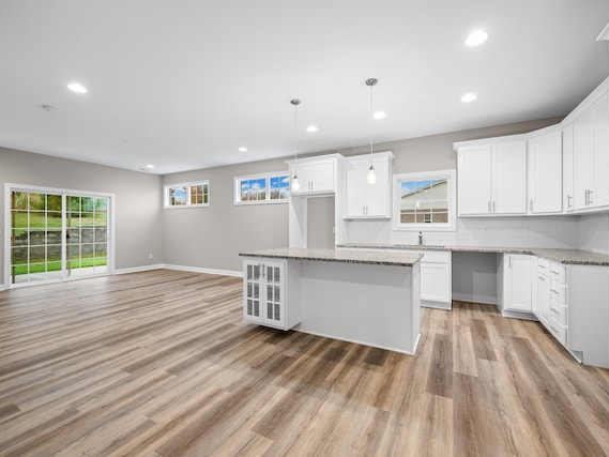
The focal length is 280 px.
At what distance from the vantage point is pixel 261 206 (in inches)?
260

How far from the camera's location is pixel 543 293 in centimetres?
324

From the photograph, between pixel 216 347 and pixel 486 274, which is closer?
pixel 216 347

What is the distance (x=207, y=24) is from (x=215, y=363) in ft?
9.44

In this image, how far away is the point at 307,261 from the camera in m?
3.28

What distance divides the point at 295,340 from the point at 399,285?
4.22 ft

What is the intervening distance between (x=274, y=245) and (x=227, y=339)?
3.46 metres

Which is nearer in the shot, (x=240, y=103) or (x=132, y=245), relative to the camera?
(x=240, y=103)

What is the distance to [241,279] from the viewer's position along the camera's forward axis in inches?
256

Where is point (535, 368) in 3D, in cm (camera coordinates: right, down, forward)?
(204, 124, 242)

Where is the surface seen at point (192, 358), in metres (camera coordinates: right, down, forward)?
(-1.08, 1.24, 2.67)

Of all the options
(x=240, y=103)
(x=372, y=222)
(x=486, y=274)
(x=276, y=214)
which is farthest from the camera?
(x=276, y=214)

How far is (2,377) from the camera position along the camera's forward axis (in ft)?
7.66

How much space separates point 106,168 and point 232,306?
553 centimetres

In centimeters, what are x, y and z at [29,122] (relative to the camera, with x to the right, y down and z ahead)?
(-412, -159, 420)

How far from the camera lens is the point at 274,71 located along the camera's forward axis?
286 cm

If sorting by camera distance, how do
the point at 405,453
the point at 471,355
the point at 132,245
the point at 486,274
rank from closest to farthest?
the point at 405,453, the point at 471,355, the point at 486,274, the point at 132,245

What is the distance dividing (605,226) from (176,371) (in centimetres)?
481

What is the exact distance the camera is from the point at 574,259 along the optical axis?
2641 mm

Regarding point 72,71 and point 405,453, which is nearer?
point 405,453

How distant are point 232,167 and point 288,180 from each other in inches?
69.0

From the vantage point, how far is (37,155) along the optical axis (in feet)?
19.6

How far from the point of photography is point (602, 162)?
2.70 m
